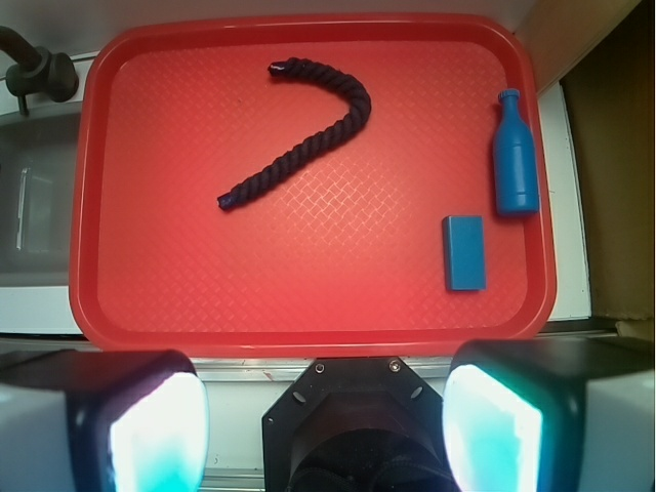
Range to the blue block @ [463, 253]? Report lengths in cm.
28.7

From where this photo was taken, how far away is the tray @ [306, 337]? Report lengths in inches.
11.2

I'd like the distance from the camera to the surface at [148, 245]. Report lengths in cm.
30.0

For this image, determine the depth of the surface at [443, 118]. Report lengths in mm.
312

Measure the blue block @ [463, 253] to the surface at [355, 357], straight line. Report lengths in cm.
12.7

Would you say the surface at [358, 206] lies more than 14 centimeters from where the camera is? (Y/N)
Y.

